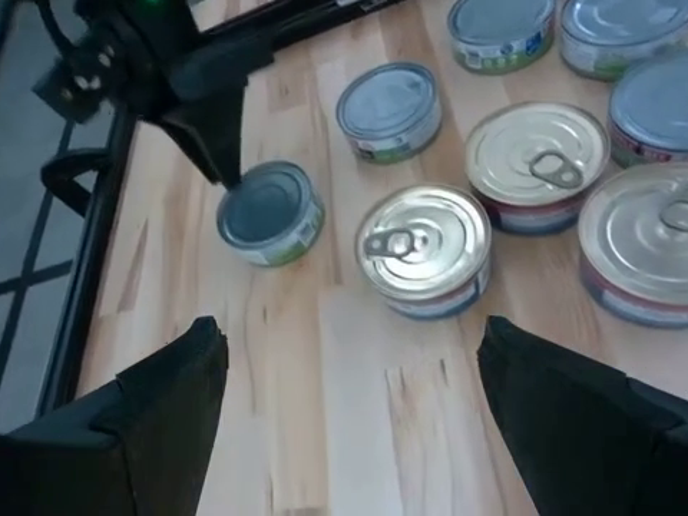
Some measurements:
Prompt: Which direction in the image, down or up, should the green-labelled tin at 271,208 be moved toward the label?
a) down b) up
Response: a

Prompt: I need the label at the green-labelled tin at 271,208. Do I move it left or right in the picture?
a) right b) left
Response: b

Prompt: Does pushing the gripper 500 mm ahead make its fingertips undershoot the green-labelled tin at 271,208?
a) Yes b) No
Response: b

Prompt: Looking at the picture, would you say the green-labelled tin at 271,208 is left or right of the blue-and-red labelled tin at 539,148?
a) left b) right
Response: a

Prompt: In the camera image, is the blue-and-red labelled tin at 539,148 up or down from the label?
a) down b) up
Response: b

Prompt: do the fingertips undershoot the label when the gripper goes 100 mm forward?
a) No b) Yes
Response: b

